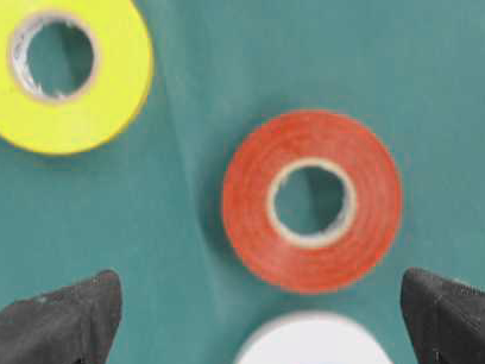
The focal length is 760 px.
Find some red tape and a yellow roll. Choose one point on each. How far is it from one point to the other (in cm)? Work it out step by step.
Red tape: at (326, 261), depth ≈ 31.6 cm
Yellow roll: at (6, 11), depth ≈ 29.7 cm
Offset in the image plane ≈ 16.1 cm
Depth offset = 31.6 - 29.7 = 1.9 cm
Straight-line distance = sqrt(offset in the image plane^2 + depth offset^2) = sqrt(16.1^2 + 1.9^2) = 16.2 cm
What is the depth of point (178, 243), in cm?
33.2
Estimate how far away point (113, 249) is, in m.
0.332
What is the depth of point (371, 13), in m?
0.317
